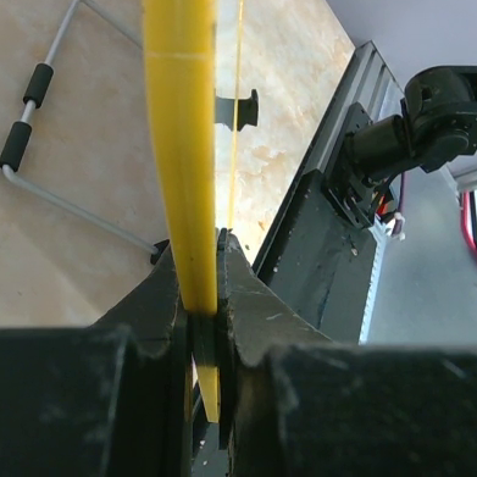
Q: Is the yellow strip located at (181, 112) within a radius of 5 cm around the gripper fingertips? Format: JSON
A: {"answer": false}
